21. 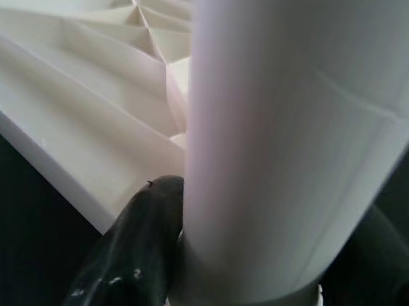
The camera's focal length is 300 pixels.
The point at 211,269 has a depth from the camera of 6.0 centimeters.
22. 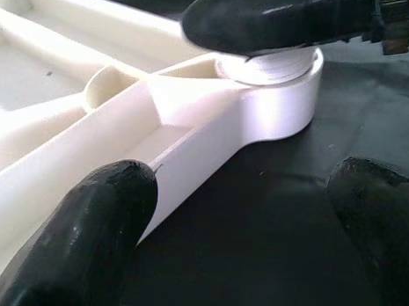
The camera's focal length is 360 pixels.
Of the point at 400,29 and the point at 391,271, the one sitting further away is the point at 400,29.
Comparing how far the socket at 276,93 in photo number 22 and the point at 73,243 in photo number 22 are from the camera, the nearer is the point at 73,243 in photo number 22.
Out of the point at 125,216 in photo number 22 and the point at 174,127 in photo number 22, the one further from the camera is the point at 174,127 in photo number 22.
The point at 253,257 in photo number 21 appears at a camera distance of 5.5 centimeters.
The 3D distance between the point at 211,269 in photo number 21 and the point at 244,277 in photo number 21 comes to 0.7 centimeters.
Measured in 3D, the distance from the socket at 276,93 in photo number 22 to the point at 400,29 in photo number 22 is 5.8 centimeters.
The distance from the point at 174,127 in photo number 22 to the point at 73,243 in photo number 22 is 13.4 centimeters.
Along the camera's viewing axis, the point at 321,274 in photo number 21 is 6.0 centimeters out.
